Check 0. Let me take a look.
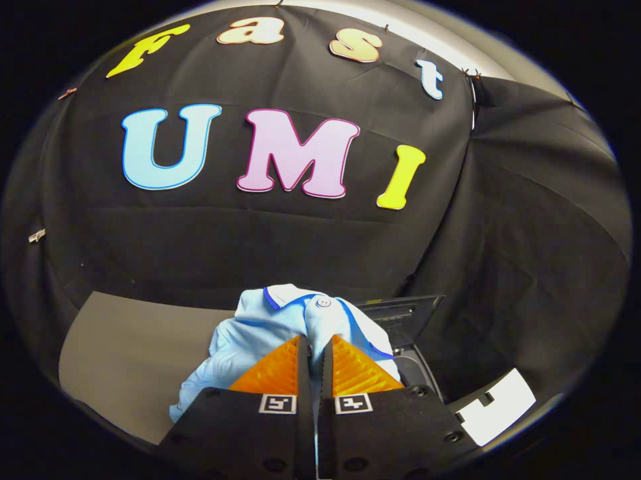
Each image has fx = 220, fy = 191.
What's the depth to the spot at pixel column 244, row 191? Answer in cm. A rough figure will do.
about 65cm
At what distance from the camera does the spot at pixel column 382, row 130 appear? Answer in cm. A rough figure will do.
about 67cm
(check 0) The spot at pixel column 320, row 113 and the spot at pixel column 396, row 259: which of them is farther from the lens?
the spot at pixel column 396, row 259
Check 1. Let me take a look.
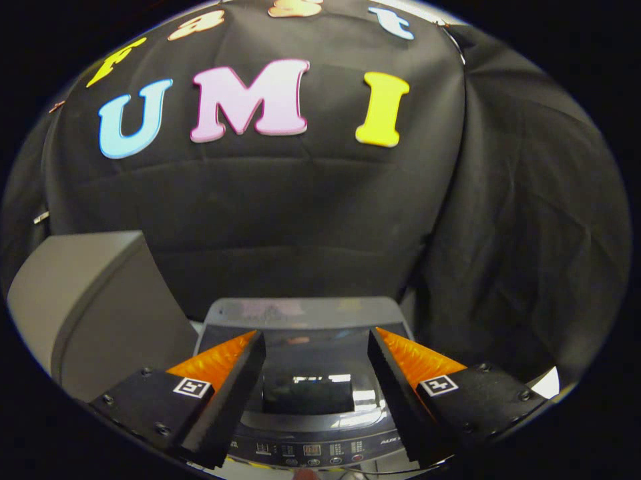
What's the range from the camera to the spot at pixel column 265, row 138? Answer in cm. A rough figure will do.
about 57cm
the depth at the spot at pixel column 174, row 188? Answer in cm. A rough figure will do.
about 60cm
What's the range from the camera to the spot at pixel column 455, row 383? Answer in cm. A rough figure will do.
about 6cm
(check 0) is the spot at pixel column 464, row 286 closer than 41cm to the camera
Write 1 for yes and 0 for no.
0
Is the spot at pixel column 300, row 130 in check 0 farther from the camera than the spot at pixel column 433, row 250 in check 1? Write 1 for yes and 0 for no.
0
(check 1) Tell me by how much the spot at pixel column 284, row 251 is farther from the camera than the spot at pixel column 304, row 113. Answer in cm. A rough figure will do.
about 24cm
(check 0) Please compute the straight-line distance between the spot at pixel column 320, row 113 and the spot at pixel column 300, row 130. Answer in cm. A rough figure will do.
about 10cm
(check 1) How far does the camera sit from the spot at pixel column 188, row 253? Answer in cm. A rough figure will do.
about 73cm
